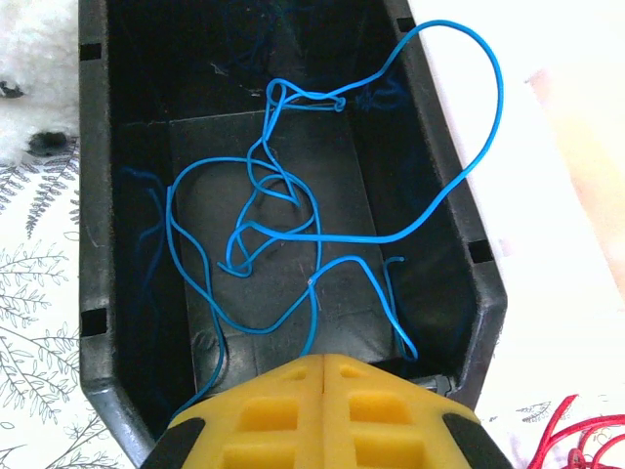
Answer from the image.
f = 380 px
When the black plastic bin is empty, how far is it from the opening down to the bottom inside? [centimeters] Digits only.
7.5

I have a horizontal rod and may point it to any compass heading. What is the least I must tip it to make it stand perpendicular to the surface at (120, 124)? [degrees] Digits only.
0

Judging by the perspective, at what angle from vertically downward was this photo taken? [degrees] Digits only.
17

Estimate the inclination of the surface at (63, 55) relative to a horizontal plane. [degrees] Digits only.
89

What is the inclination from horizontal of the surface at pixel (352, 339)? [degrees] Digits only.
1

